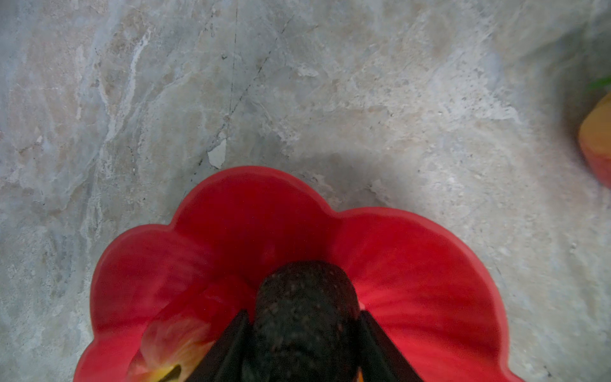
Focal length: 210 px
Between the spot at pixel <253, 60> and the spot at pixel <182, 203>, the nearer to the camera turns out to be the spot at pixel <182, 203>.
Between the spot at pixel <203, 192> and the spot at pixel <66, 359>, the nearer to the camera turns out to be the spot at pixel <203, 192>.
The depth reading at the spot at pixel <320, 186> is 147 millimeters.
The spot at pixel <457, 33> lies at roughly 127 millimeters from the camera.
